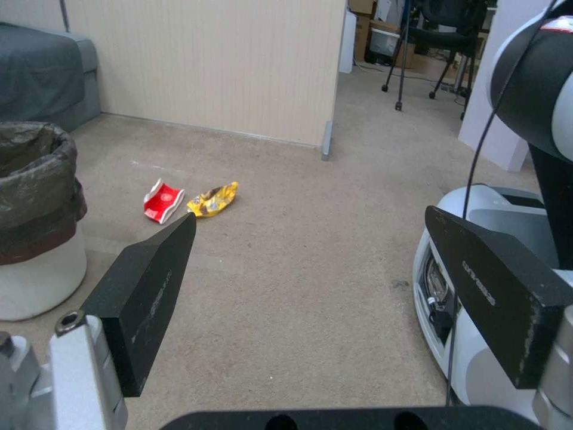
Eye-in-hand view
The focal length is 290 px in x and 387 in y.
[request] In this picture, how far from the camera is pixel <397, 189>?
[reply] ~1317 mm
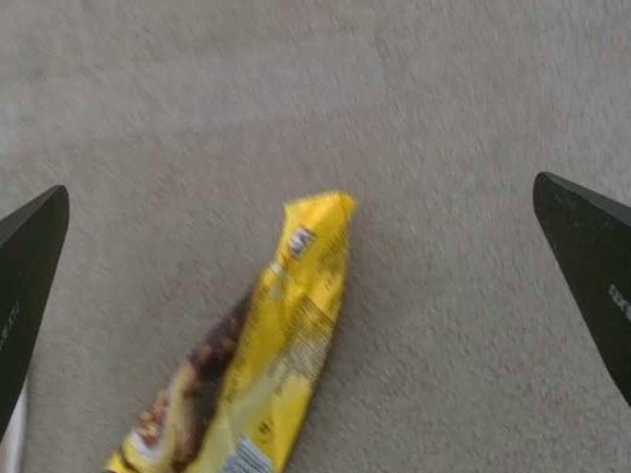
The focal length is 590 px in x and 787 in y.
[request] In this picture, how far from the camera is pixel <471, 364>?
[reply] ~399 mm
